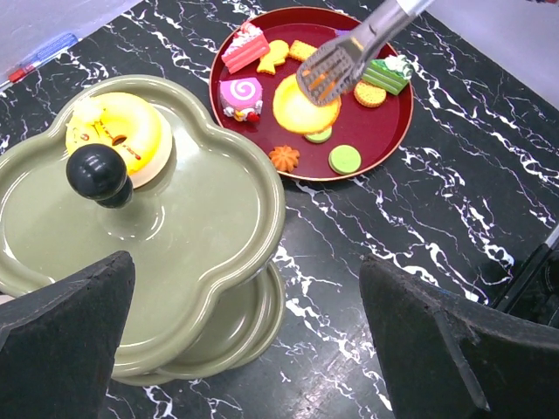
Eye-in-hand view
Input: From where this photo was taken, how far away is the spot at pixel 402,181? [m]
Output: I'd say 0.558 m.
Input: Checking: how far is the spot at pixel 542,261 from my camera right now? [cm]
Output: Depth: 53.8 cm.
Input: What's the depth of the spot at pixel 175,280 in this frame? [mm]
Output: Approximately 238 mm.
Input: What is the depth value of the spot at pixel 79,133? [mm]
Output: About 230 mm.
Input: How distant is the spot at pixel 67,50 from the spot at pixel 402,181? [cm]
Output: Roughly 54.8 cm.
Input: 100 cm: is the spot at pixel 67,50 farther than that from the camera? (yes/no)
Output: No
